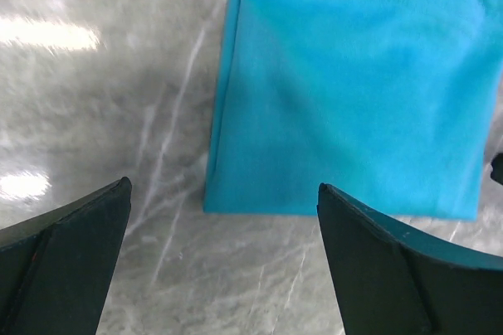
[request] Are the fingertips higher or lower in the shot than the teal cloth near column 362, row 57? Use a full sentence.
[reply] In the shot, the fingertips appear lower than the teal cloth near column 362, row 57.
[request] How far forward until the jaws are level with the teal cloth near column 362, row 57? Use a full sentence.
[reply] Depth-wise, along the approach, the teal cloth lies in front of the fingers by 9.1 centimeters.
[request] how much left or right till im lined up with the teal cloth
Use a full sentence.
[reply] The lateral move that lines the hand up with the teal cloth is 8.2 centimeters to the right.
